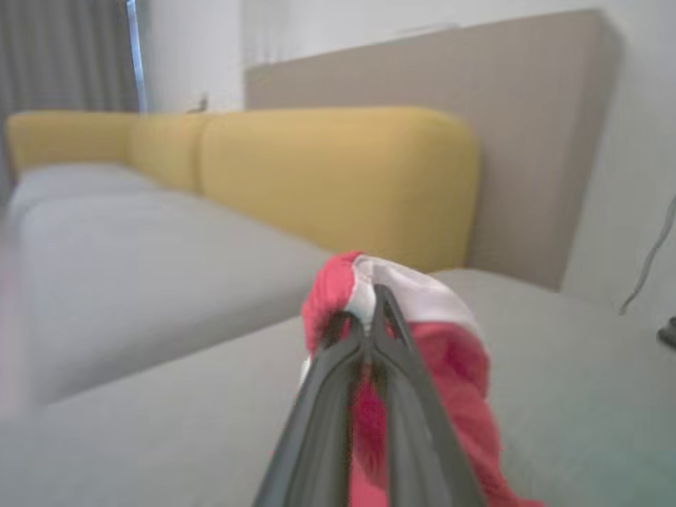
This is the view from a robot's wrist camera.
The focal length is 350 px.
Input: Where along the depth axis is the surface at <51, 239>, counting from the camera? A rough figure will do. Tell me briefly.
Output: About 818mm.
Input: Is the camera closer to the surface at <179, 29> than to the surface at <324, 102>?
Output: no
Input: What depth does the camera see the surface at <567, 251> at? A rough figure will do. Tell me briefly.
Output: Roughly 923mm from the viewpoint.
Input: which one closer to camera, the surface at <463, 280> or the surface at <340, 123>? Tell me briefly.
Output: The closer one is the surface at <463, 280>.
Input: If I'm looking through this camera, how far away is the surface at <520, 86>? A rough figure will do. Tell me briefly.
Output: It's roughly 787mm from the lens.
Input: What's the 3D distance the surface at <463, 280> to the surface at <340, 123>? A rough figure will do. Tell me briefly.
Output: Roughly 496mm in a straight line.
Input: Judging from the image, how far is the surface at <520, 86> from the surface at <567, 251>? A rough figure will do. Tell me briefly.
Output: Roughly 463mm.
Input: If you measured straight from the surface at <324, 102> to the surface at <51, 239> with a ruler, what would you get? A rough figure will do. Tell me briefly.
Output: Just about 966mm.
